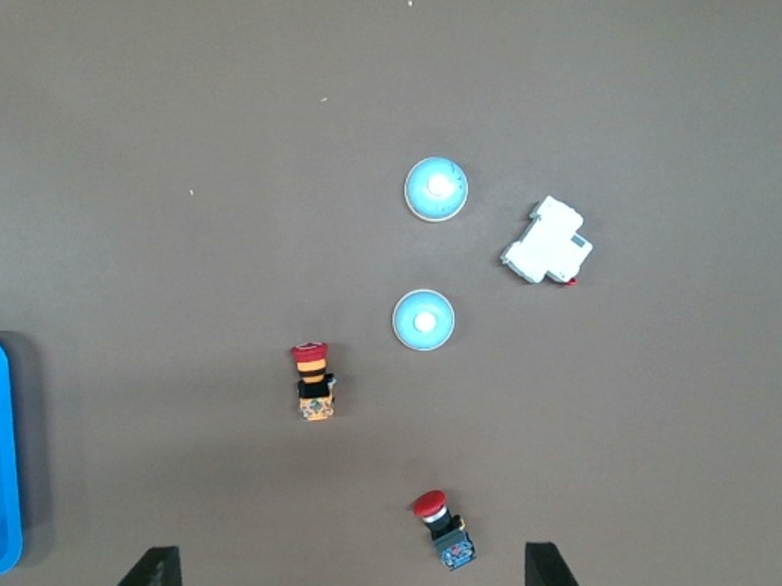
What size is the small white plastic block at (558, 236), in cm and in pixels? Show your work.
True size ≈ 7.9 cm
Endpoints: (528, 279), (576, 213)
Size in the image = √((576 - 528)² + (279 - 213)²) = 82 px
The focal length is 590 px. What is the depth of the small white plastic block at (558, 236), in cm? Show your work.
Distance from the camera = focal length · true size / size in the image = 590 · 7.9 / 82 = 56.8 cm
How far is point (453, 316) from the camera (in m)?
0.612
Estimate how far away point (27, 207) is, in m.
0.609
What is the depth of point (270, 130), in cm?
59.8
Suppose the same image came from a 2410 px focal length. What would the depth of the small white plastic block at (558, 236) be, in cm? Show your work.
Distance from the camera = focal length · true size / size in the image = 2410 · 7.9 / 82 = 232.2 cm
